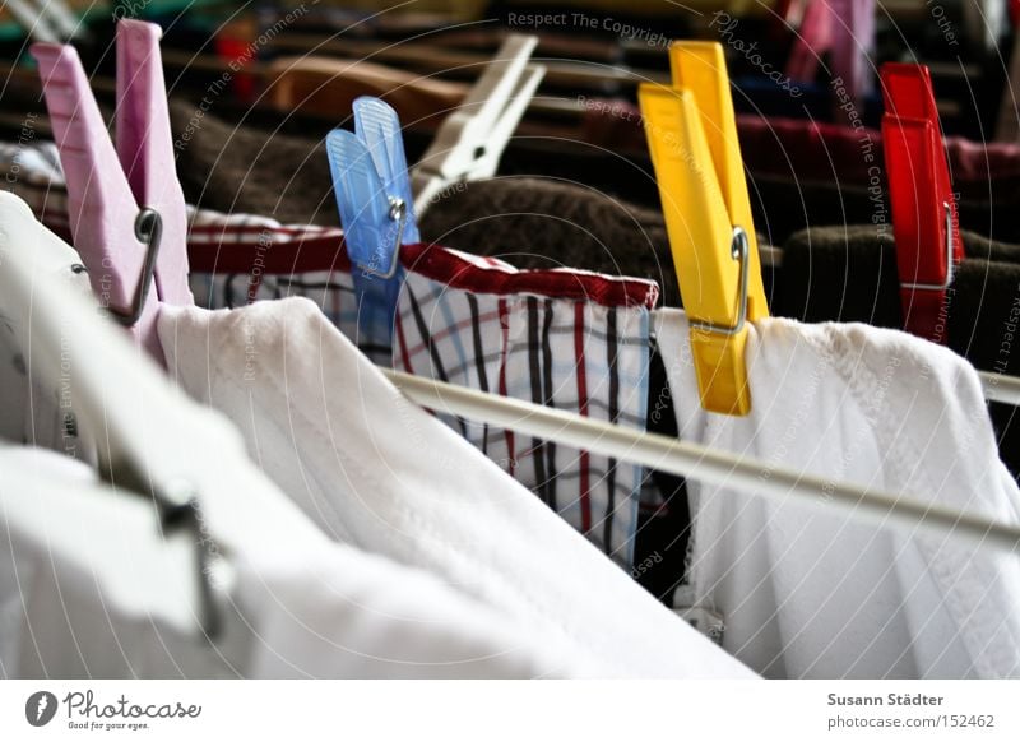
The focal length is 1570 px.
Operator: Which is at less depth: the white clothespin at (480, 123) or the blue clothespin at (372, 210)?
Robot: blue clothespin
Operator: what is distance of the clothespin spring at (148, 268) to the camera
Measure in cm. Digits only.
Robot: 30.5
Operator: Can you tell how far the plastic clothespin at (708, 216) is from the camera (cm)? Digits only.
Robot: 29.3
